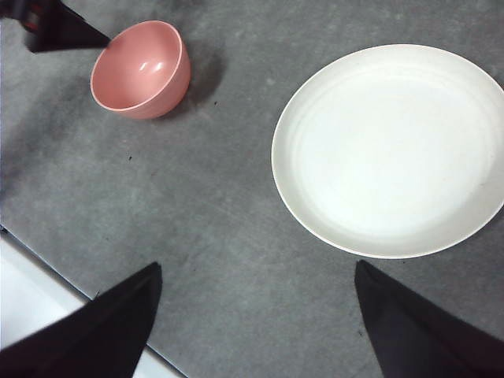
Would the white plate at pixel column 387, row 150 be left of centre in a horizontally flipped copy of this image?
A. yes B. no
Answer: A
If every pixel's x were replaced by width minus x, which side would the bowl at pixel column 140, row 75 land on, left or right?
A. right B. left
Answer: A
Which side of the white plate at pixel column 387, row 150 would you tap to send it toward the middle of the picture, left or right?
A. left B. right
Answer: B
